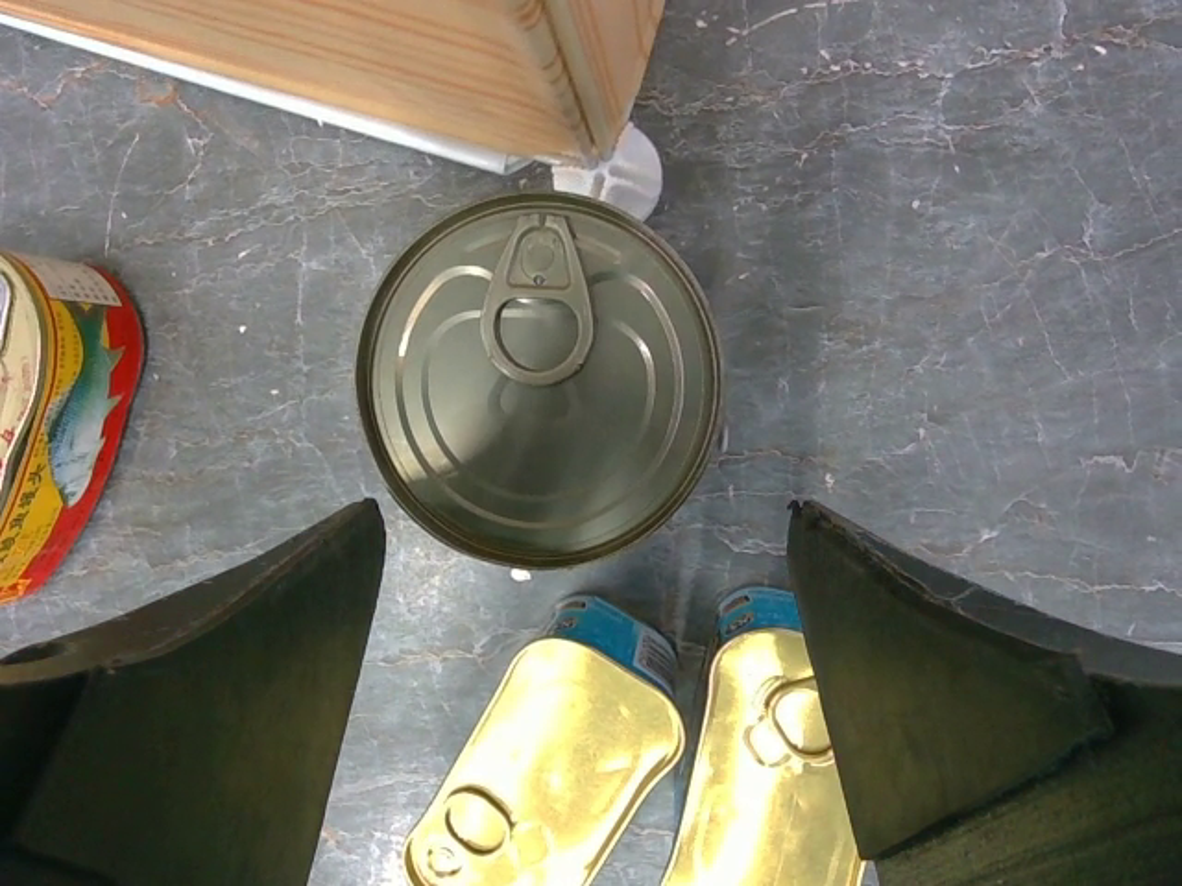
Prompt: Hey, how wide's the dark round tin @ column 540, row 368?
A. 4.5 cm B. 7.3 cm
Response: B

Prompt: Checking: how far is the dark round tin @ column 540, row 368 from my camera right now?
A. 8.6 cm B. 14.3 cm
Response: B

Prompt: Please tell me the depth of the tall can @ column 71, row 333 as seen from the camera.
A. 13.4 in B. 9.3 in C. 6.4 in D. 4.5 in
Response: B

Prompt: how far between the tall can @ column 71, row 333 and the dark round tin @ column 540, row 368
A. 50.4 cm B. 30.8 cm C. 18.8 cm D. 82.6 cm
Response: C

